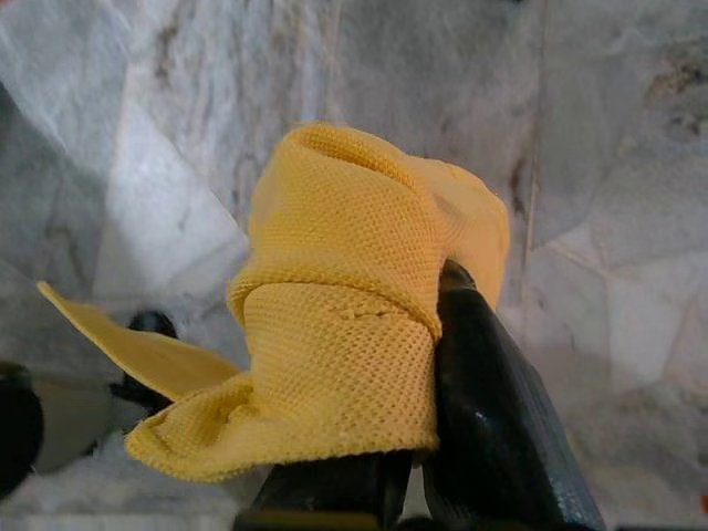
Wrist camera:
**If you stretched a string from pixel (472,123) straight to the bunched yellow cloth at (343,332), how long would it be?**
69.6 cm

**How far is pixel (62,152) from pixel (526,169)?**
72.9 cm

**Where along the depth axis is pixel (62,152), counting from the camera?**
69.8 cm

